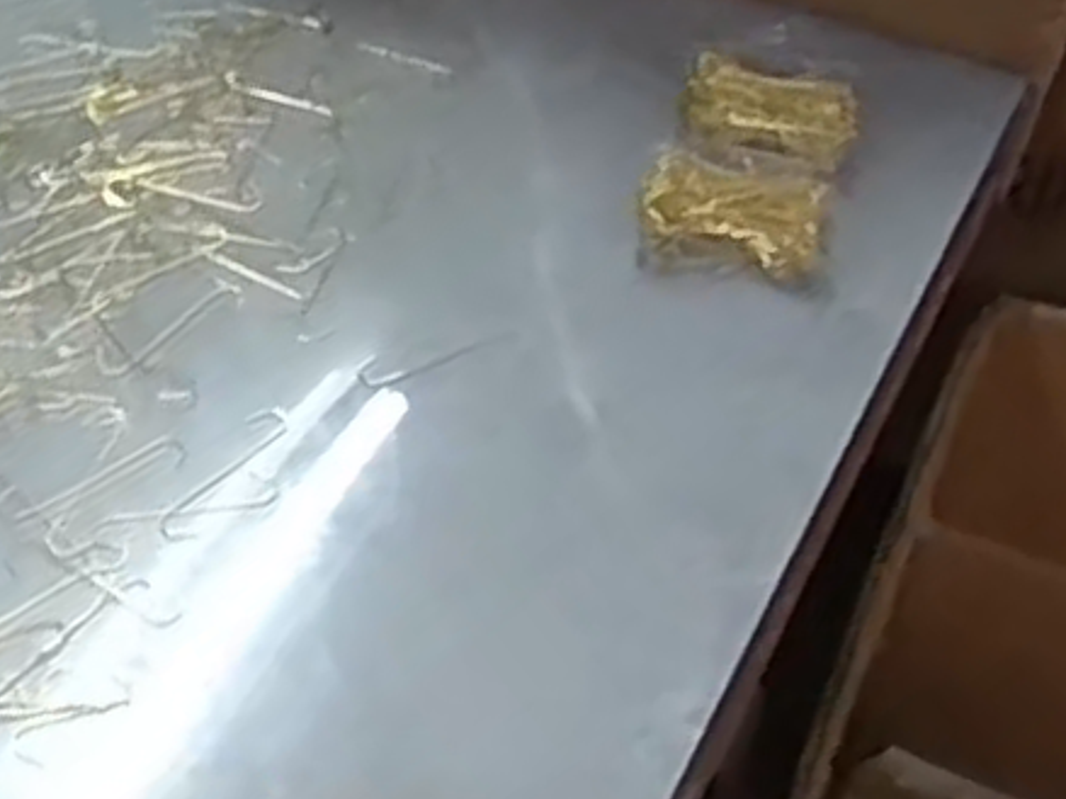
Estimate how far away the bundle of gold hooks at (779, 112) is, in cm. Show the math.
Opposite edges: (682, 94), (857, 136)
True span ≈ 7.5 cm
Span in the image = √((857 − 682)² + (136 − 94)²) = 180 px
Focal length ≈ 1550 px
Distance = focal length × true span / span in the image = 1550 × 7.5 / 180 = 64.6 cm
